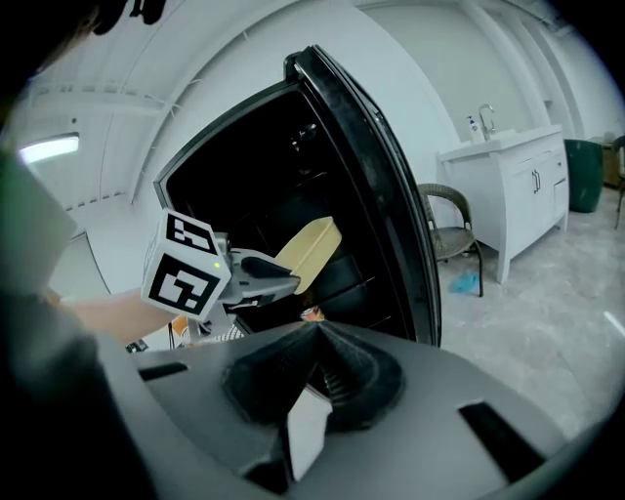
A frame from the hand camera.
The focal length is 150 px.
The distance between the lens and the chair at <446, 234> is 677 mm.
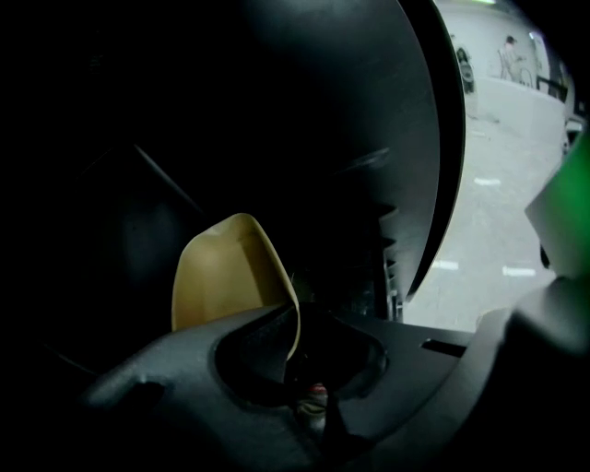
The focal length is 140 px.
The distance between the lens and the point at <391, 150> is 92 mm.
